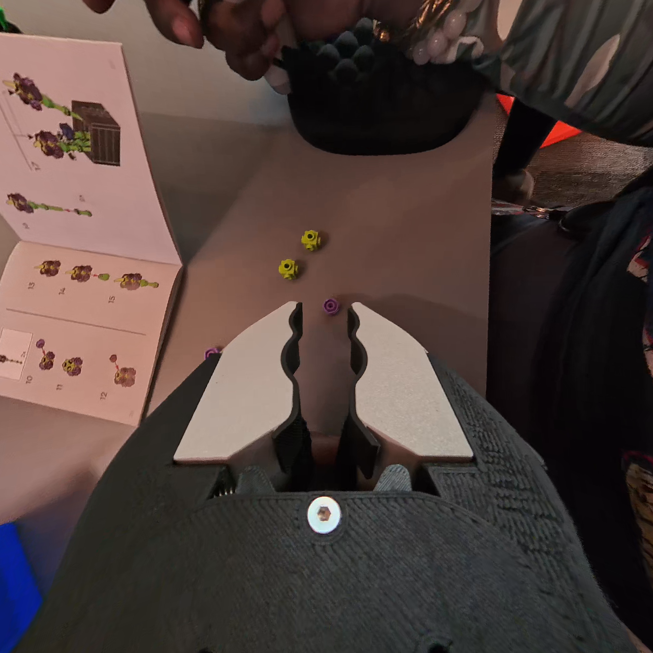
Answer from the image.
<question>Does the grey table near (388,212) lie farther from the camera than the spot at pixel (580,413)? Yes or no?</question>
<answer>Yes</answer>
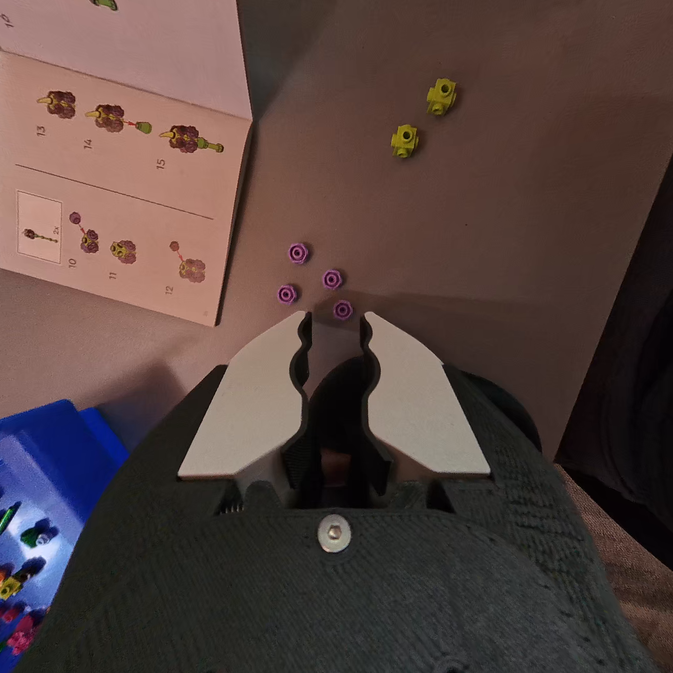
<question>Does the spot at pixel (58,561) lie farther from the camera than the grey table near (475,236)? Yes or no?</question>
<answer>Yes</answer>
